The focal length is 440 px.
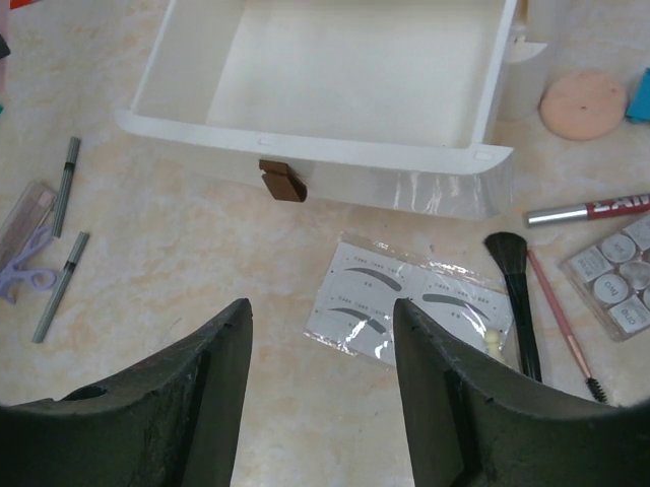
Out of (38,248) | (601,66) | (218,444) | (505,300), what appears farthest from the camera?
(38,248)

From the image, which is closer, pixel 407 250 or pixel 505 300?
pixel 505 300

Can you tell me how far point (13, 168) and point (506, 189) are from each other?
0.625 metres

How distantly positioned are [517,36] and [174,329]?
37.8 cm

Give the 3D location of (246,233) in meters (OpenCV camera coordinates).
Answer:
(-0.075, -0.009, 0.424)

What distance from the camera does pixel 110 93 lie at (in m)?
0.559

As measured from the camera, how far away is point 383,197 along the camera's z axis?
276 mm

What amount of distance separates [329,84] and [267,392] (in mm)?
254

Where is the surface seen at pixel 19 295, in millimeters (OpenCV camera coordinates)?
(-357, 61, 517)

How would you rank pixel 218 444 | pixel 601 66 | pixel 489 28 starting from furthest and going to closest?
pixel 601 66 > pixel 489 28 > pixel 218 444

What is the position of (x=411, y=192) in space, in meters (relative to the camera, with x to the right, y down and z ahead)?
(0.050, -0.030, 0.254)

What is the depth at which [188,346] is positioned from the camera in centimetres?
10.0

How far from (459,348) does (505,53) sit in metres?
0.182

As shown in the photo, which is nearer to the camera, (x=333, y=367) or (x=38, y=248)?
(x=333, y=367)

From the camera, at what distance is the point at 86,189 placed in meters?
0.525

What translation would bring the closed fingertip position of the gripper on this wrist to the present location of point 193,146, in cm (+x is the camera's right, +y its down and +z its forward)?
(-8.4, -8.4, 13.7)

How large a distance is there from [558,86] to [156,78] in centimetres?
30.6

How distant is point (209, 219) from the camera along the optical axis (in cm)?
44.5

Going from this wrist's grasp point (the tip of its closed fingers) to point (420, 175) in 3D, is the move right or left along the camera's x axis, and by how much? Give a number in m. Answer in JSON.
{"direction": "right", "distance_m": 0.050}

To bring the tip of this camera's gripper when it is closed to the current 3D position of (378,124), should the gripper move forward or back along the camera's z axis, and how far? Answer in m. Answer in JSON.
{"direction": "forward", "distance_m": 0.156}

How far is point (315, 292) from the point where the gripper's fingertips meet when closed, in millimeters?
234

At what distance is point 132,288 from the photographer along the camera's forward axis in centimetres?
45.7

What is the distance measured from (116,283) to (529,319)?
39.9 cm

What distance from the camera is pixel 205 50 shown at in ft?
1.153

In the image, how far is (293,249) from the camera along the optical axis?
0.401 m

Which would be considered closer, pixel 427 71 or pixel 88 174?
pixel 427 71

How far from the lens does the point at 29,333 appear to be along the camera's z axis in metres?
0.493
